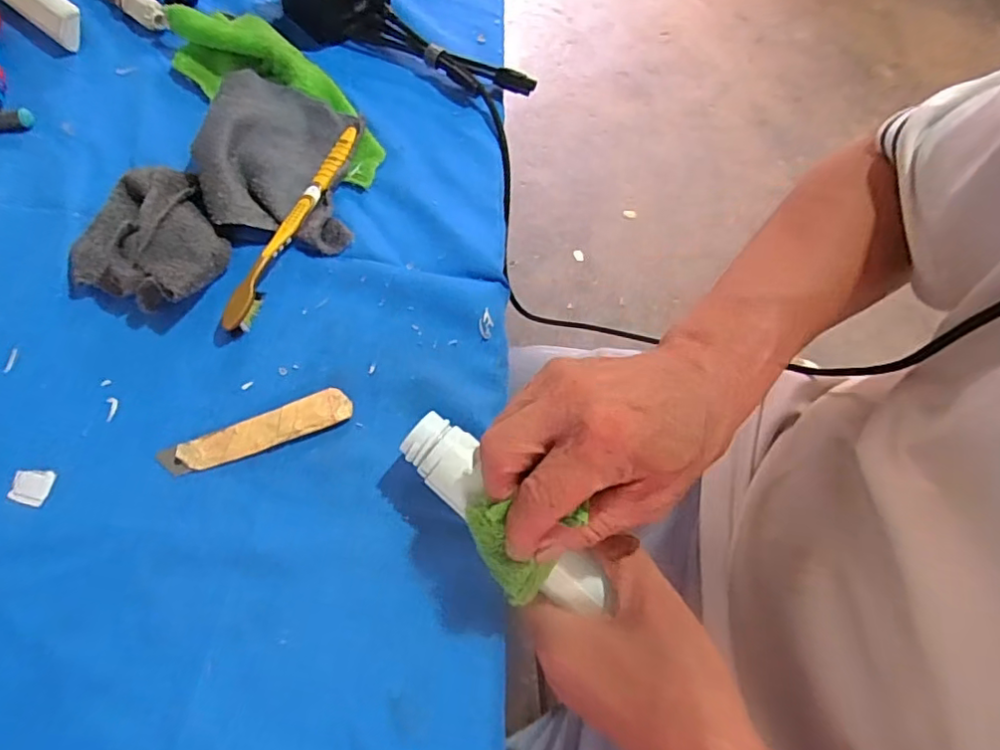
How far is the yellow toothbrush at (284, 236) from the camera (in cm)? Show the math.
Opposite edges: (355, 120), (226, 334)
True size across the line of sight ≈ 17.4 cm
Size in the image = √((355 - 226)² + (334 - 120)²) = 250 px
Focal length ≈ 590 px
Depth = focal length × true size / size in the image = 590 × 17.4 / 250 = 41.1 cm
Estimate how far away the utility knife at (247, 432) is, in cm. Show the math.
Opposite edges: (167, 469), (351, 400)
True size across the line of sight ≈ 11.3 cm
Size in the image = √((351 - 167)² + (469 - 400)²) = 197 px
Depth = focal length × true size / size in the image = 590 × 11.3 / 197 = 33.8 cm
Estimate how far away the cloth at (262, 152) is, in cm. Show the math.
Opposite edges: (248, 70), (248, 239)
True size across the line of sight ≈ 12.3 cm
Size in the image = 239 - 70 = 169 px
Depth = focal length × true size / size in the image = 590 × 12.3 / 169 = 42.9 cm
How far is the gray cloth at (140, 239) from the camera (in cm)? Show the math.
Opposite edges: (69, 252), (231, 251)
True size across the line of sight ≈ 10.8 cm
Size in the image = √((231 - 69)² + (252 - 251)²) = 162 px
Depth = focal length × true size / size in the image = 590 × 10.8 / 162 = 39.3 cm
